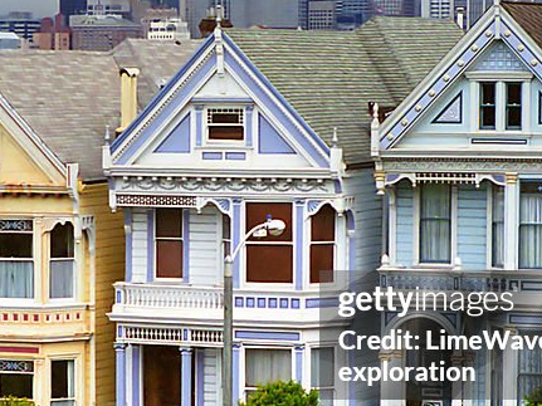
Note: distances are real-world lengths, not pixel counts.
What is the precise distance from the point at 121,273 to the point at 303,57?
5700 mm

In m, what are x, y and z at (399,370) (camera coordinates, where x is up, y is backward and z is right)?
(-3.17, -45.36, 2.43)

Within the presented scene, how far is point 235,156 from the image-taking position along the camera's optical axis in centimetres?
4537

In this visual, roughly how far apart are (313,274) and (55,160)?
553 centimetres

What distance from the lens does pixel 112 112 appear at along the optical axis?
163 ft

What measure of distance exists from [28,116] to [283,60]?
5139mm

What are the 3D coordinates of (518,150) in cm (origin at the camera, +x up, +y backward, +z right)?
(96, -4357, 451)

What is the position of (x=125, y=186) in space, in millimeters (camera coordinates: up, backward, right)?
(316, -45995, -2817)

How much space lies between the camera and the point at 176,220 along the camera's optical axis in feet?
152

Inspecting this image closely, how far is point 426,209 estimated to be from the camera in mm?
44838

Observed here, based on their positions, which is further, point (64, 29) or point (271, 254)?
point (64, 29)

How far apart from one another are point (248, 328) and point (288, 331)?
80 cm

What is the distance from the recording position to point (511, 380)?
144ft

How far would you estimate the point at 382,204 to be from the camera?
45.7 metres

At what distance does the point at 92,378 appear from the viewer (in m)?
46.9

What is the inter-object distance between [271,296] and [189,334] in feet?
5.94

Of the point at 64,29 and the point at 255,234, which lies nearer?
the point at 255,234

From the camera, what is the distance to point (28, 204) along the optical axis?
46.6m

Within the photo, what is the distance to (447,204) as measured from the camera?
147ft

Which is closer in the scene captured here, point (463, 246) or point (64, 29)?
point (463, 246)

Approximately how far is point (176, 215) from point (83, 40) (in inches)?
511
